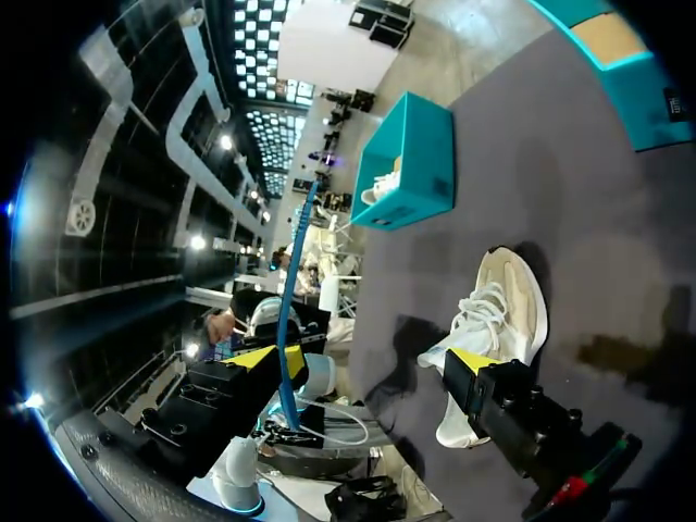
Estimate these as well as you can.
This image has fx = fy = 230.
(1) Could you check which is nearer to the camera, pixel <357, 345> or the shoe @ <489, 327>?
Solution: The shoe @ <489, 327>
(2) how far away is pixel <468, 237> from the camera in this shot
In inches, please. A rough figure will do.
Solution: 16 inches
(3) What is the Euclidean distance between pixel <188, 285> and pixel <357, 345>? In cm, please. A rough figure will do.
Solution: 684 centimeters
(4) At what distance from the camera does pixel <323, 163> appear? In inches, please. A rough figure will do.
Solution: 245 inches
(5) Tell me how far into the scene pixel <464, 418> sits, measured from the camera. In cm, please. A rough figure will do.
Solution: 25 centimeters
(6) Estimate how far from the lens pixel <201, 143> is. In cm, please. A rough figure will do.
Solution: 452 centimeters
